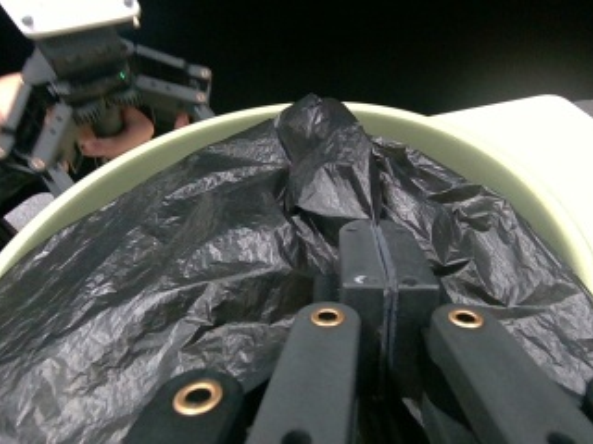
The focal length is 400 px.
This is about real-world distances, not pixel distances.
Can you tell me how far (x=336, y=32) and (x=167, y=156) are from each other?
3.350 feet

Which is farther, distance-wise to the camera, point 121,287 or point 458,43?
point 458,43

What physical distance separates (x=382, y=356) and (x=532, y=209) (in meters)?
0.106

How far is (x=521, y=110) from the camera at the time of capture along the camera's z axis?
538 mm

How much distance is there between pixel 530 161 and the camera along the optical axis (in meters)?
0.455

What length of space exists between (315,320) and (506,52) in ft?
4.556

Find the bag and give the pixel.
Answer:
[171,269]

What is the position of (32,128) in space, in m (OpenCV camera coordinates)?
(-0.173, -0.062, 0.279)

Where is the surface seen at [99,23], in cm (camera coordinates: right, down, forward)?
(-12.1, -12.3, 25.9)

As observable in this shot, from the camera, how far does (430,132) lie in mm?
191

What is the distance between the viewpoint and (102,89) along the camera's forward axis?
0.285 meters

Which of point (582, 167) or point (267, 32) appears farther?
point (267, 32)

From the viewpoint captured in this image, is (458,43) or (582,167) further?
(458,43)

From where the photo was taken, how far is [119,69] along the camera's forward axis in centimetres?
29.0

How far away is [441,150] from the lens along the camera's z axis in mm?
190

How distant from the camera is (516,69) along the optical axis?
121.8 cm

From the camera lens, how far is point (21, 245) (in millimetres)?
174

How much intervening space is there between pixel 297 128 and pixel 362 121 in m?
0.043
